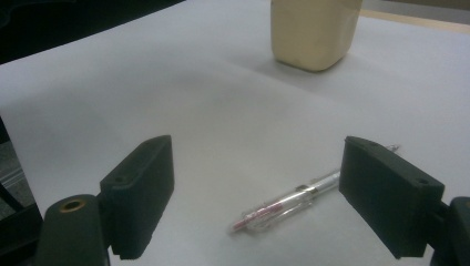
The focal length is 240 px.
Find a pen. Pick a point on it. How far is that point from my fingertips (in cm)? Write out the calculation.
Where the fingertips would meet: at (253, 147), depth: about 11.2 cm
Pen: at (294, 202), depth: about 16.7 cm
Forward = object depth - fingertip depth = 16.7 - 11.2 = 5.5 cm
Right of the fingertips: about 3.3 cm
Down from the fingertips: about 4.2 cm
Distance = sqrt(forward^2 + right^2 + down^2) = sqrt(5.5^2 + 3.3^2 + 4.2^2) = 7.7 cm
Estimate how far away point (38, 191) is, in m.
0.20
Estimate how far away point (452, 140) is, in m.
0.20
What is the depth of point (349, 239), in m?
0.15
